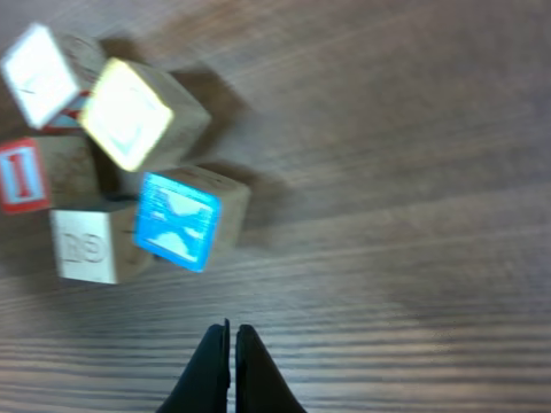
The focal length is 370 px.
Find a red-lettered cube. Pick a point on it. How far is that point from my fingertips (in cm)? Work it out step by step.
Where the fingertips would meet: pixel (231, 342), depth ≈ 9.5 cm
Red-lettered cube: pixel (43, 168), depth ≈ 15.3 cm
Ahead = object depth - fingertip depth = 15.3 - 9.5 = 5.8 cm
Right of the fingertips ≈ -7.8 cm
Down from the fingertips ≈ -5.0 cm
Distance = sqrt(ahead^2 + right^2 + down^2) = sqrt(5.8^2 + (-7.8)^2 + (-5.0)^2) = 10.9 cm
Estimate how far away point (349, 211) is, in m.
0.138
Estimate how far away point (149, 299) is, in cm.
18.3
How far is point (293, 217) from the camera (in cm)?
14.7
